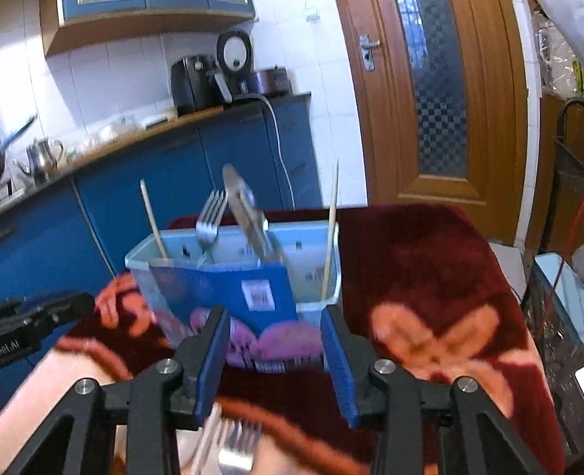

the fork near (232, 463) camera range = 6.3 inches
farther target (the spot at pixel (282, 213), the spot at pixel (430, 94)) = the spot at pixel (430, 94)
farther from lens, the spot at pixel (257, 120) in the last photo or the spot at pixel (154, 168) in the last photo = the spot at pixel (257, 120) in the last photo
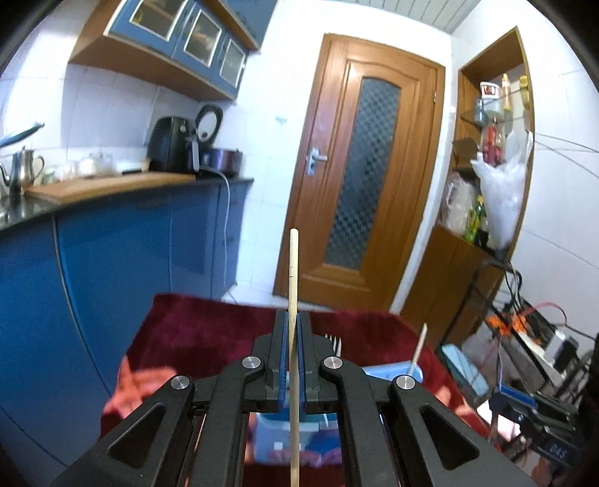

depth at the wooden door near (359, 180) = 52.2 inches
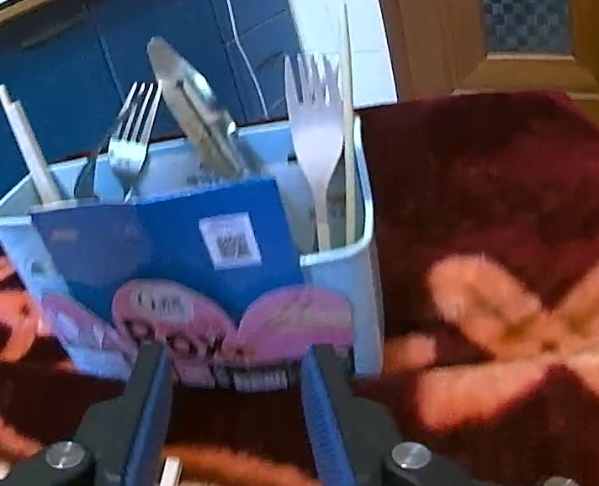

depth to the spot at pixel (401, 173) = 15.4 inches
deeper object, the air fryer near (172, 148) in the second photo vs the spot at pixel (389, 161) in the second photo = the spot at pixel (389, 161) in the second photo
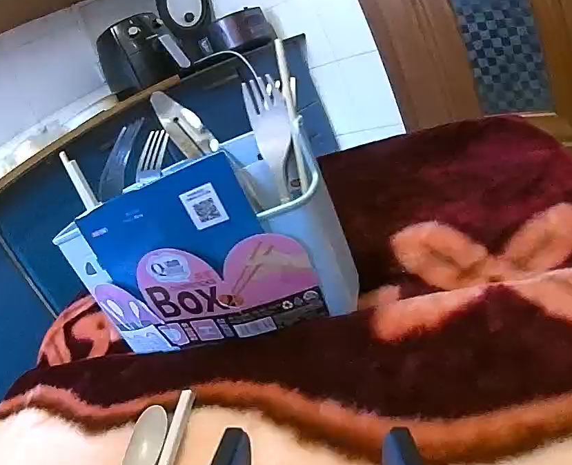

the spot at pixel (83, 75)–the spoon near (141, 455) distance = 59.4 inches
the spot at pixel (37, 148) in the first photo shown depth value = 28.0 inches
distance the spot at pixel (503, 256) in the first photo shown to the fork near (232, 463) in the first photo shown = 58.7 inches
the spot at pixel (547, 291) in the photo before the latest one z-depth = 10.7 inches
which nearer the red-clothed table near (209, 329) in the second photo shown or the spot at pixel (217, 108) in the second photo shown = the red-clothed table near (209, 329) in the second photo shown
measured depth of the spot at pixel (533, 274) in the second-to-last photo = 11.0 inches
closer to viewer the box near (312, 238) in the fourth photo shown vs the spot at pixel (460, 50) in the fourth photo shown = the box near (312, 238) in the fourth photo shown
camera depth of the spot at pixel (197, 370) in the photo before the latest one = 9.9 inches
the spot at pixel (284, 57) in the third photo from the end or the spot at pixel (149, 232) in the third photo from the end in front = the spot at pixel (149, 232) in the third photo from the end
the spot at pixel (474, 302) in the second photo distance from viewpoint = 18.7 inches
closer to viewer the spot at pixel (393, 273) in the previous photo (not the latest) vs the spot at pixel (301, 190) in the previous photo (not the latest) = the spot at pixel (301, 190) in the previous photo (not the latest)
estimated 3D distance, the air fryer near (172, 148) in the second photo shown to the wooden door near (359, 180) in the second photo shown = 41.7 inches
